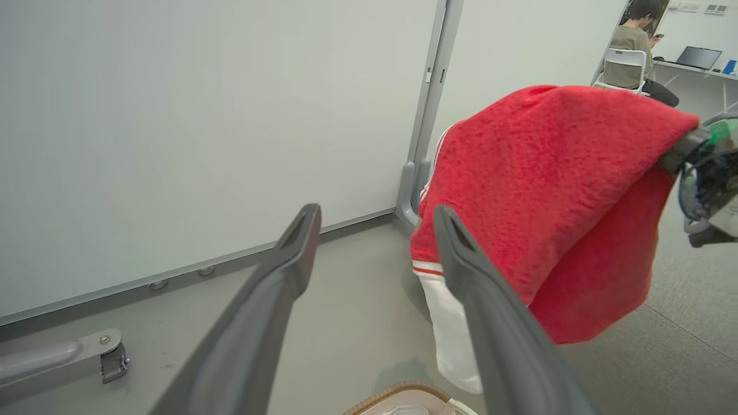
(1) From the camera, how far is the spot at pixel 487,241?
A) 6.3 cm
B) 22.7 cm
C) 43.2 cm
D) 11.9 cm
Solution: B
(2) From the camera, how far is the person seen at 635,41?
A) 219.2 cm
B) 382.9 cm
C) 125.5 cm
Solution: A
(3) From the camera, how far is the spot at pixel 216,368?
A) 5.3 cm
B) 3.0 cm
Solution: A
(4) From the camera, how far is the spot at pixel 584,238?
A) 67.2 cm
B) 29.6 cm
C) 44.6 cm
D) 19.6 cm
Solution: D
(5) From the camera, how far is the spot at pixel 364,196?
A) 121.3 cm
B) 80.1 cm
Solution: B
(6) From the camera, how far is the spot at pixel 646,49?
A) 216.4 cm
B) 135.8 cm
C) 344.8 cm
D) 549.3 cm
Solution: A
